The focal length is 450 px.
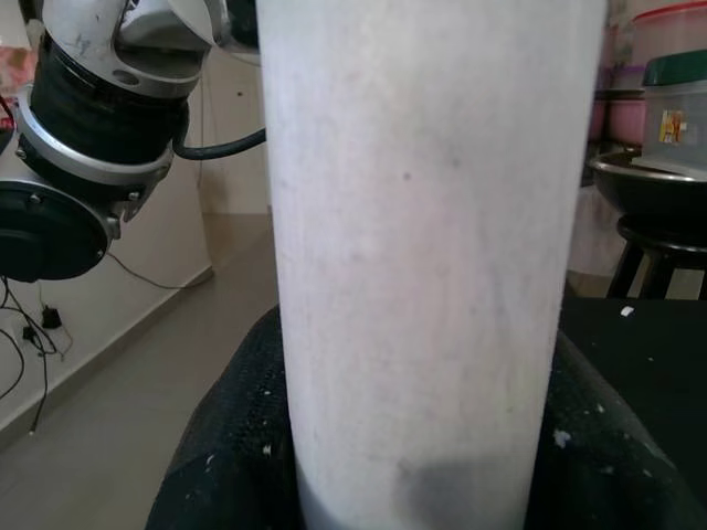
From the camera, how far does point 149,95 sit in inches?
8.21

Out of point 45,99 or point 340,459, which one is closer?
point 340,459

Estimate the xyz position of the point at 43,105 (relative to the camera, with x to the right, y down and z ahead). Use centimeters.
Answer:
(-14.8, -7.5, 21.0)

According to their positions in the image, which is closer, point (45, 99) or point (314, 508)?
point (314, 508)

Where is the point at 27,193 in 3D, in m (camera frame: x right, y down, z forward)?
(-0.164, -0.035, 0.220)

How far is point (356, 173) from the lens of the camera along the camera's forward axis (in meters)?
0.051

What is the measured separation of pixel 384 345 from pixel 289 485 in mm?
25

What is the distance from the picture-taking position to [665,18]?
92.0cm

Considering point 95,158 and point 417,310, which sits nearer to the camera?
point 417,310

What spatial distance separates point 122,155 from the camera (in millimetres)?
226

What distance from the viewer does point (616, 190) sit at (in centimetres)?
91.6

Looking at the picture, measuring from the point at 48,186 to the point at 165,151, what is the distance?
5.9cm

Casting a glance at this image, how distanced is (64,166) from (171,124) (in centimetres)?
5.5

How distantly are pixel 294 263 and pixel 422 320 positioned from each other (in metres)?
0.018

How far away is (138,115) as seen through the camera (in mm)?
217

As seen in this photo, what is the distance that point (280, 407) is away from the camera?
6.2cm

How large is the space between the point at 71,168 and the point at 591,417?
243 millimetres

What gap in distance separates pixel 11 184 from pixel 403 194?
24.3 centimetres

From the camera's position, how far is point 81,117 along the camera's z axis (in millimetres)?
210

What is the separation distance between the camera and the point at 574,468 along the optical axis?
58mm

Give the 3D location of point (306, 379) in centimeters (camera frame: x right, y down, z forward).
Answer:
(-0.6, 1.5, 5.6)
